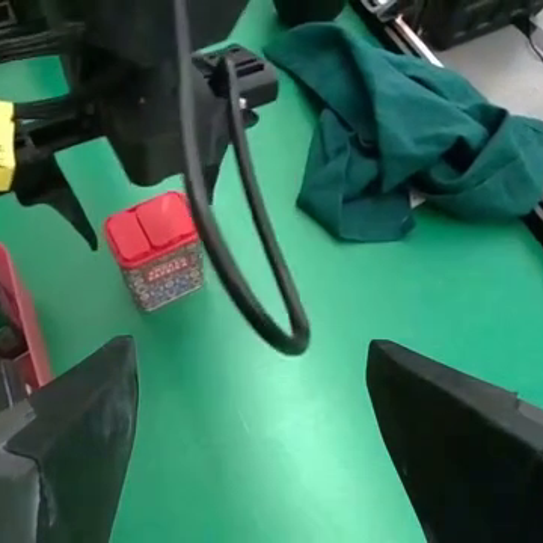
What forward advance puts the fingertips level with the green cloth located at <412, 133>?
About 33.3 centimeters along the axis.

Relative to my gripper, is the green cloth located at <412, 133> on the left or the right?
The green cloth located at <412, 133>? right.

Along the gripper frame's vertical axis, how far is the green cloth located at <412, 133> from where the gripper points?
2.3 centimeters up in the wrist view.

